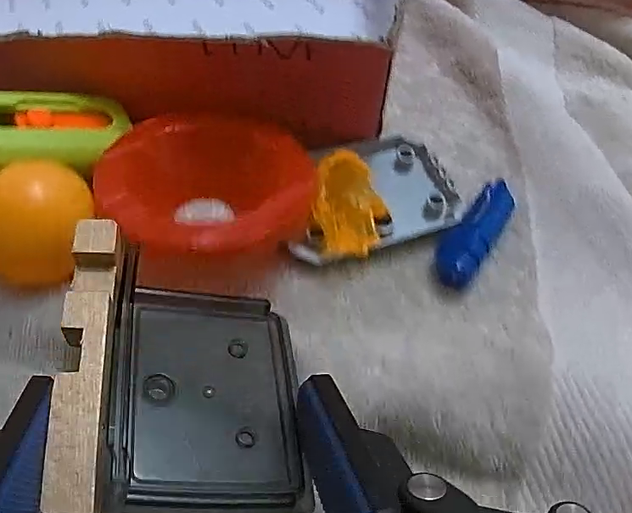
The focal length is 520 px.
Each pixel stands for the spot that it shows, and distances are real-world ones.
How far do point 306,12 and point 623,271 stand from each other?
19.5 centimetres

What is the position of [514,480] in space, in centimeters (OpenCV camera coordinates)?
(5.8, 6.0, 12.8)

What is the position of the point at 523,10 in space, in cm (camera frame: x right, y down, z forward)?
(13.4, -14.3, 27.4)

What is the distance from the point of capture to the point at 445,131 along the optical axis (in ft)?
0.71

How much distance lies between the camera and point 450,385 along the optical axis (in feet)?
0.43

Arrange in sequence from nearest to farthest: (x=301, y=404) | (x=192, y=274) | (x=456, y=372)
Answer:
(x=301, y=404) < (x=456, y=372) < (x=192, y=274)

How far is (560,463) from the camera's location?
12.6cm

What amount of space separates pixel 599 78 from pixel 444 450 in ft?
0.77

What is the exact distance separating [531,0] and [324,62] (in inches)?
8.42

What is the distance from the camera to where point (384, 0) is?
0.23 m

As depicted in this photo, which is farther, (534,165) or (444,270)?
(534,165)

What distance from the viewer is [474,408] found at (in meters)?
0.13

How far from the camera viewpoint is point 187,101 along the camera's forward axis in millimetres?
183

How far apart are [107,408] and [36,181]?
74mm

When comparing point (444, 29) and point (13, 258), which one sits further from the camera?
point (444, 29)

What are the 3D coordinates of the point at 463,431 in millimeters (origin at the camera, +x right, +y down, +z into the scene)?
(41, 45, 130)

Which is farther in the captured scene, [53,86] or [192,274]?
[53,86]

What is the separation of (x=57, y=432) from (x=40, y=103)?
126mm

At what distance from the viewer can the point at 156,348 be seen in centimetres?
11.3

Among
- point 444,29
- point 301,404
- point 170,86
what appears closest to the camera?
point 301,404

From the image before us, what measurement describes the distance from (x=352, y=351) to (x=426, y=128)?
0.12 metres

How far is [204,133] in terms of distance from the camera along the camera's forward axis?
0.582 ft

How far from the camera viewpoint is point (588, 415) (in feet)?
0.42
